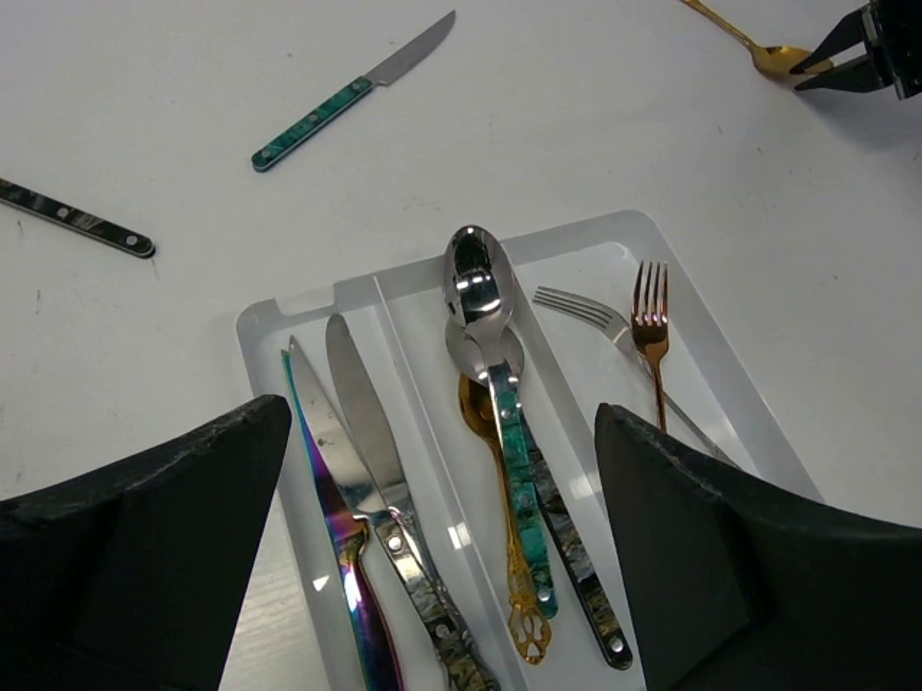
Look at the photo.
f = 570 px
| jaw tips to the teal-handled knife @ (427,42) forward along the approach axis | 40.5 cm |
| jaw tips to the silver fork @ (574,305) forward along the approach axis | 17.1 cm |
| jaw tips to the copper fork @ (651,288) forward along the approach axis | 16.8 cm |
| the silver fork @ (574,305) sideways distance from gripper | 7.7 cm to the right |
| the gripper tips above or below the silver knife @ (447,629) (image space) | above |
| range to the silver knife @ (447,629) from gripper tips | 16.1 cm |
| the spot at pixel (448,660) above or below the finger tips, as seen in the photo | below |
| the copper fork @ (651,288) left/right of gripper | right |
